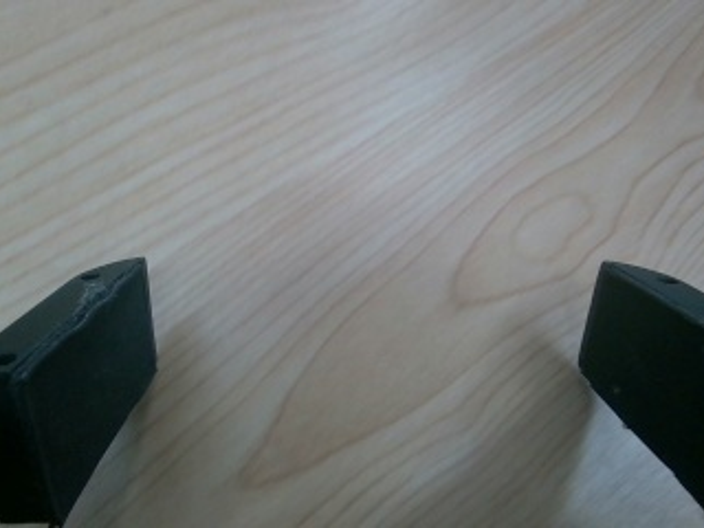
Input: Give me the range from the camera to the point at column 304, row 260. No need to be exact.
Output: around 0.11m
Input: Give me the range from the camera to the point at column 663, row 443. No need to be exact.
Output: around 0.08m
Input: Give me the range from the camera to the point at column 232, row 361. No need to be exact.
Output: around 0.10m
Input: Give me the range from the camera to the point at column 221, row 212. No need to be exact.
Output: around 0.11m
